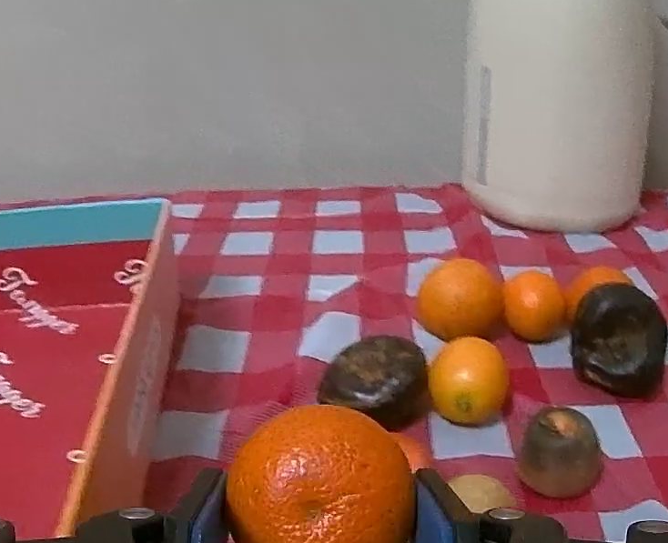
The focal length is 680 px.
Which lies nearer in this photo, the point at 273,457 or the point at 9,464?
the point at 273,457

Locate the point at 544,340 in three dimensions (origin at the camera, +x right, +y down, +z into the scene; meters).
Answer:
(0.098, 0.031, 0.305)

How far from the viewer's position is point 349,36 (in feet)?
1.66

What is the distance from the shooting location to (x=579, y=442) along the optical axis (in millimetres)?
210

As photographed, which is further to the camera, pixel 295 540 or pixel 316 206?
pixel 316 206

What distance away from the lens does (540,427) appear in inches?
8.52

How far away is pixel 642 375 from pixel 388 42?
342 mm

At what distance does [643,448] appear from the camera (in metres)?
0.24

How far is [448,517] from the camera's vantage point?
0.11 m

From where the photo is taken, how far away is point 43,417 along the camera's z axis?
0.26 meters

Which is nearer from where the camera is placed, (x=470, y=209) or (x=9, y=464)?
(x=9, y=464)

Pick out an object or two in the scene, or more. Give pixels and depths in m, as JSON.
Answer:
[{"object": "cream jug", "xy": [563, 56], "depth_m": 0.375}, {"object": "large orange", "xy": [319, 511], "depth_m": 0.122}]

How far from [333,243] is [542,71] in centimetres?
16.6

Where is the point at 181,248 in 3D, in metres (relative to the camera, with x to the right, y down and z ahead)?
(-0.094, -0.015, 0.415)

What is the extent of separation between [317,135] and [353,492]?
0.44m

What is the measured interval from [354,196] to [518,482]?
29.8cm

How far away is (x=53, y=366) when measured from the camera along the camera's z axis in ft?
0.96

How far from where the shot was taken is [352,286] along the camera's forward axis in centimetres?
34.6
